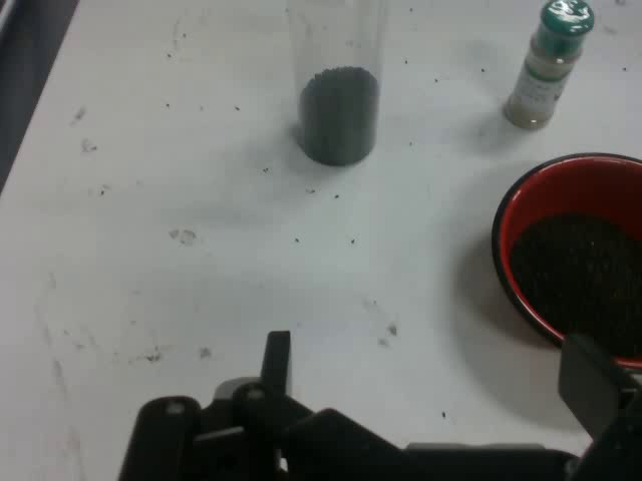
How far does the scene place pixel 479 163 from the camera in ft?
1.619

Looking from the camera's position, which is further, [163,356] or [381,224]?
[381,224]

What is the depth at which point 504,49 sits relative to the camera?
0.553m

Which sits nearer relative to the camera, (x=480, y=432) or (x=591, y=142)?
(x=480, y=432)

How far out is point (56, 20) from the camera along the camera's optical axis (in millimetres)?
961

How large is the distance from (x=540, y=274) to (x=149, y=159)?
1.045ft

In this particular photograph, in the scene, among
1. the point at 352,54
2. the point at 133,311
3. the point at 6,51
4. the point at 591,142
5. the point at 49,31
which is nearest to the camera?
the point at 352,54

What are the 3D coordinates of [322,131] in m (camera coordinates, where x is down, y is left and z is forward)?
(-0.083, -0.001, 0.460)

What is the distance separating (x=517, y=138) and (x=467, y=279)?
139 mm

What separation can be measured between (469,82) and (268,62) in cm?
18.1

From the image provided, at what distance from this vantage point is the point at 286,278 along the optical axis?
0.449 metres

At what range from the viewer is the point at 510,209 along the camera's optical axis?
404 millimetres

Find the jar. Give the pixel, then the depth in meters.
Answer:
(339, 101), 0.428 meters

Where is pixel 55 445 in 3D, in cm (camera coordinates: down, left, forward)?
(13.3, 17.2, 39.7)

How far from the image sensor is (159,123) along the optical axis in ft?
1.714

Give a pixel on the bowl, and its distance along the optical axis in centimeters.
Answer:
[523,199], 41.7 centimeters

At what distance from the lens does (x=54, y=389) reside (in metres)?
0.414

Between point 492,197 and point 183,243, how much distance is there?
0.797 ft

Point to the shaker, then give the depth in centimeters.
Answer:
(548,65), 45.2 centimeters

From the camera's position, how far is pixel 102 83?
54.6 cm
